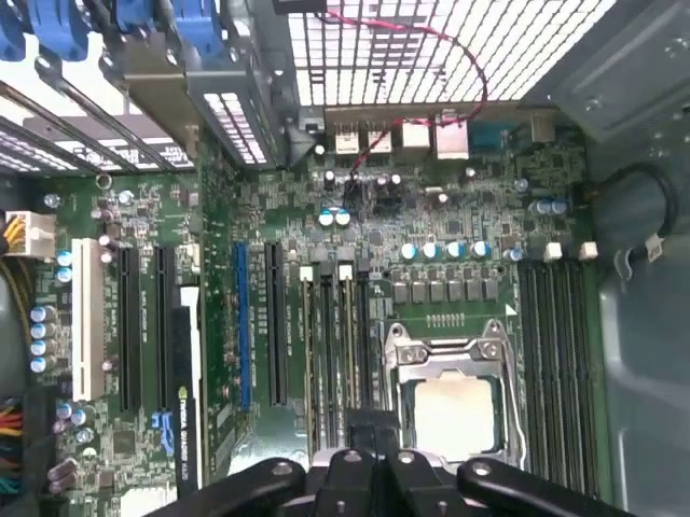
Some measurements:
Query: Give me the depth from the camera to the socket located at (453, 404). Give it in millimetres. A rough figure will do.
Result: 234 mm, roughly.
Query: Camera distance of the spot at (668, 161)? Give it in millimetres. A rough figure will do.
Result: Roughly 193 mm from the viewpoint.
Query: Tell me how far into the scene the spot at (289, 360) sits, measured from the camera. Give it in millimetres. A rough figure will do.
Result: Depth: 240 mm.
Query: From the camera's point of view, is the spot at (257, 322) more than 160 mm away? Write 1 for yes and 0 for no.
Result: 1
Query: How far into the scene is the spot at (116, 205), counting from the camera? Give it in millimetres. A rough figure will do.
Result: I'd estimate 243 mm.
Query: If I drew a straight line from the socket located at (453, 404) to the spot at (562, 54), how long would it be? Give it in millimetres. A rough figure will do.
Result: 176 mm or so.
